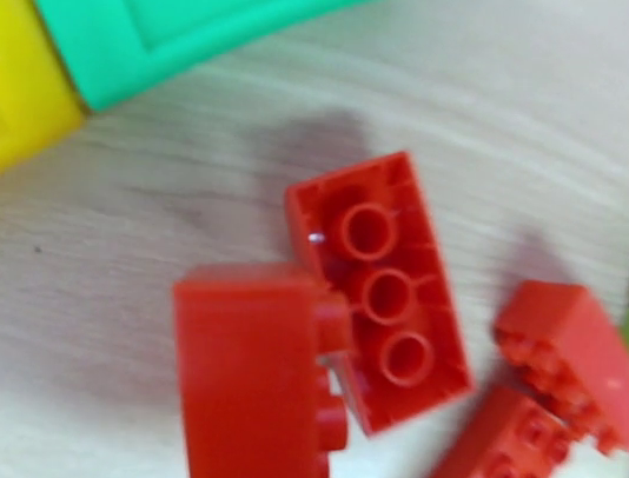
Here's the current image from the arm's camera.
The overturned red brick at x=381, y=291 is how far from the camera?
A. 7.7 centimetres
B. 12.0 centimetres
B. 12.0 centimetres
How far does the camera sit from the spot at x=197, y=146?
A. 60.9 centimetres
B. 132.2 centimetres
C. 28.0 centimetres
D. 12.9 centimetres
D. 12.9 centimetres
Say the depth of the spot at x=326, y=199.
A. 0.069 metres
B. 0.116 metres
B. 0.116 metres
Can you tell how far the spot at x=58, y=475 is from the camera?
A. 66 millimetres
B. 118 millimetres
B. 118 millimetres
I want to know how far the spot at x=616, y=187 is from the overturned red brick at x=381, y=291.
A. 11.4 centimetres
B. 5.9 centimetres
A. 11.4 centimetres
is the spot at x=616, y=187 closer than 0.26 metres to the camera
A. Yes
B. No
A. Yes
